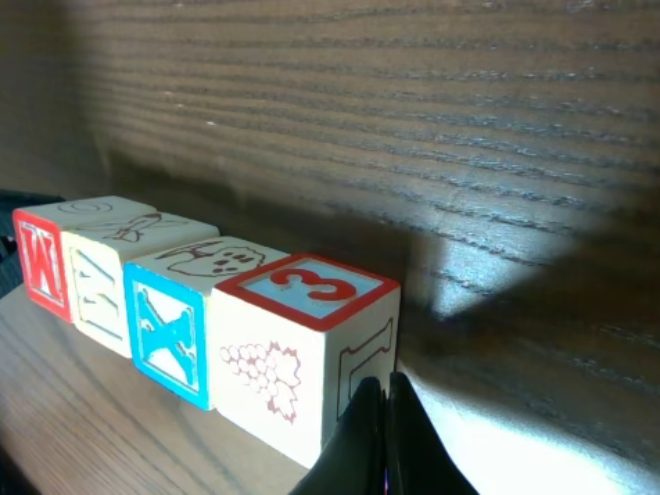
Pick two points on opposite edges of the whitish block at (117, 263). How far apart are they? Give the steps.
True size ≈ 3.8 cm
Edges: (75, 323), (155, 212)
Size in the image = √((155 - 75)² + (323 - 212)²) = 137 px
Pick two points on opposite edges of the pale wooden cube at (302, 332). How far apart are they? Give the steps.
True size ≈ 4.0 cm
Edges: (267, 442), (326, 260)
Size in the image = √((326 - 267)² + (442 - 260)²) = 191 px
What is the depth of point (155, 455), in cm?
18.8
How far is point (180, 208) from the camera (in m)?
0.139
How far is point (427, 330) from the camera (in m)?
0.100
